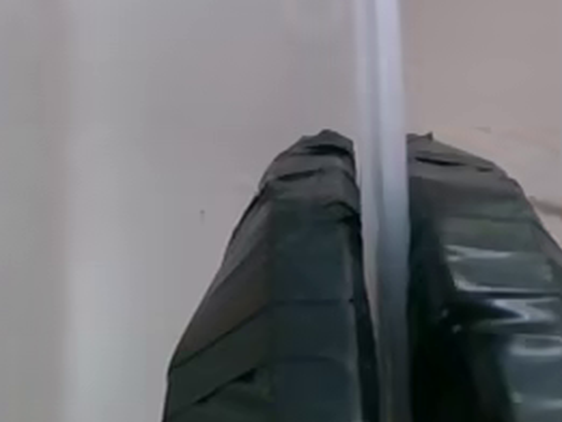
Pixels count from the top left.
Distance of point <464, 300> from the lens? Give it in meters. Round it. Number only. 0.06
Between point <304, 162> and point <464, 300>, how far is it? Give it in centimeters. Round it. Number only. 3
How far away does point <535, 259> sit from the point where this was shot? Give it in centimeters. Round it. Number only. 7
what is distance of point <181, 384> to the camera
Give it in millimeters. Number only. 64
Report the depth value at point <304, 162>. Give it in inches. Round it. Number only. 3
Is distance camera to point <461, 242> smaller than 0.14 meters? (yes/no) yes
